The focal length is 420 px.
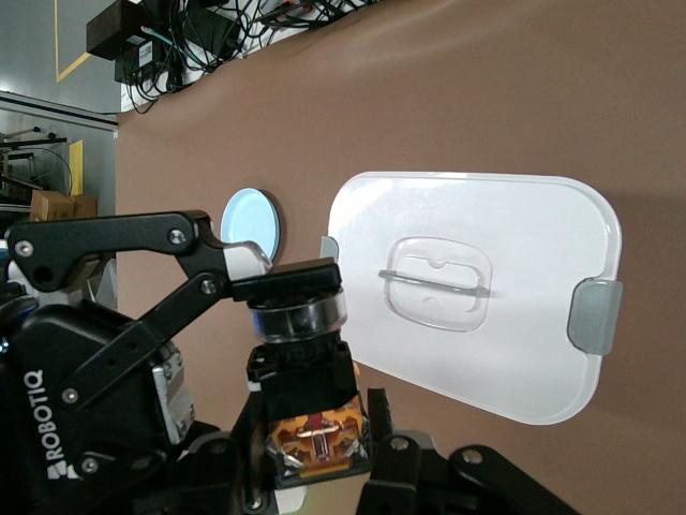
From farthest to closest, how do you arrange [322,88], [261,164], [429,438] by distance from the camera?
[261,164], [322,88], [429,438]

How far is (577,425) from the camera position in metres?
0.507

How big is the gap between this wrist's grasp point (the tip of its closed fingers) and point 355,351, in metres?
0.370

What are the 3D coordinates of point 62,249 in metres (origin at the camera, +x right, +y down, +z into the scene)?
(-0.089, -0.003, 0.129)

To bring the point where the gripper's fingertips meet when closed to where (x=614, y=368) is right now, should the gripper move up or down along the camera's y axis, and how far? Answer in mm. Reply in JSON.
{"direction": "down", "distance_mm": 69}

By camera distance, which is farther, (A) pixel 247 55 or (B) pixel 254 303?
(A) pixel 247 55

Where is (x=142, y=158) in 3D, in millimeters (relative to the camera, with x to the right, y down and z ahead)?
(-593, -294, 1202)

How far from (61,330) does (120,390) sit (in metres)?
0.027

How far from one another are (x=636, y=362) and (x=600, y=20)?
40.1cm

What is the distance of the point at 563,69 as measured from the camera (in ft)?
1.682

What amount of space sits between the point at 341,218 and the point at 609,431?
41.1cm

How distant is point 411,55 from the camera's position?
2.119ft

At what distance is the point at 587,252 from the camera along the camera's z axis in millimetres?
365

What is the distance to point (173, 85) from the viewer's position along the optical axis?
1059mm

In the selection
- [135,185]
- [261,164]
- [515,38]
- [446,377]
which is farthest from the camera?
[135,185]

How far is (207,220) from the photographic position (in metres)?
0.147

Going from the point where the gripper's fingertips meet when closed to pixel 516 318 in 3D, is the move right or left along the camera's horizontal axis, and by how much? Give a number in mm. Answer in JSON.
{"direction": "right", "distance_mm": 178}

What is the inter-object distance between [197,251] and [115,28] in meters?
1.243

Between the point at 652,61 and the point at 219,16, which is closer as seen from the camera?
the point at 652,61

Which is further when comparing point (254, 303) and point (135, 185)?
point (135, 185)

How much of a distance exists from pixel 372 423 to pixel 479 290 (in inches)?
12.78

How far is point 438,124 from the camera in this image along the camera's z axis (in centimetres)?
61.8

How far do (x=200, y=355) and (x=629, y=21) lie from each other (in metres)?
1.013

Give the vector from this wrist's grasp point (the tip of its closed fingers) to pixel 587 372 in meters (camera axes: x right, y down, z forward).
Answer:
(0.227, 0.041, 0.203)

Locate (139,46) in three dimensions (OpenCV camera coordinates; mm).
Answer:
(-567, -586, 1134)

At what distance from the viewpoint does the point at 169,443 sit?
14.4 centimetres

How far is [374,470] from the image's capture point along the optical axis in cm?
10.3
